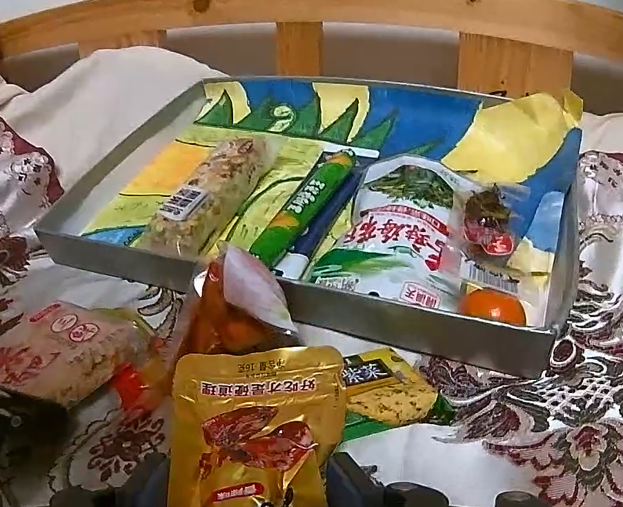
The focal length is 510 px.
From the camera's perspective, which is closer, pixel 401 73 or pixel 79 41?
pixel 401 73

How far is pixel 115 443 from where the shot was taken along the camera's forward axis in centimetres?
20.5

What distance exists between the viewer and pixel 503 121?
39.6 cm

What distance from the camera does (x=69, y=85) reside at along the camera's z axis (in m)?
0.495

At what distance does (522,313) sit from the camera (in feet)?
0.774

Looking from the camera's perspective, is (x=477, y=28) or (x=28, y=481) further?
(x=477, y=28)

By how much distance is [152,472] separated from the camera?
0.106 metres

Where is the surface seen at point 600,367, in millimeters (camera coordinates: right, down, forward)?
(137, 47, 211)

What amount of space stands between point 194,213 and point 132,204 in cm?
10.8

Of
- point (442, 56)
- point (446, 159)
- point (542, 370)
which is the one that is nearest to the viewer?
point (542, 370)

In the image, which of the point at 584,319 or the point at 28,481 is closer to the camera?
the point at 28,481

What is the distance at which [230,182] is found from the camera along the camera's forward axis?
0.355m

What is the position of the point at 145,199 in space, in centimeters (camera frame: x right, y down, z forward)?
(-13.4, -4.6, 40.5)

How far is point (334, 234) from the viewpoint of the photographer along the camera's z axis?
336mm

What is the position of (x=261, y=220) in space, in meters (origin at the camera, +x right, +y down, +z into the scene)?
(-0.035, -0.023, 0.359)

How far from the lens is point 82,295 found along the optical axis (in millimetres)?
310

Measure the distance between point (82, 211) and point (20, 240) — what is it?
5.6cm

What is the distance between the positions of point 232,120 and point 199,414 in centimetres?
38.2

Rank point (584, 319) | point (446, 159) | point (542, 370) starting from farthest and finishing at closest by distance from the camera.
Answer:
point (446, 159)
point (584, 319)
point (542, 370)

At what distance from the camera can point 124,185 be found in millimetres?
425

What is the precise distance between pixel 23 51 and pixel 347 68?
0.435 metres

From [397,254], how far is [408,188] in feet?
0.210

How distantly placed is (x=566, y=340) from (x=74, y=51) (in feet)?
2.071
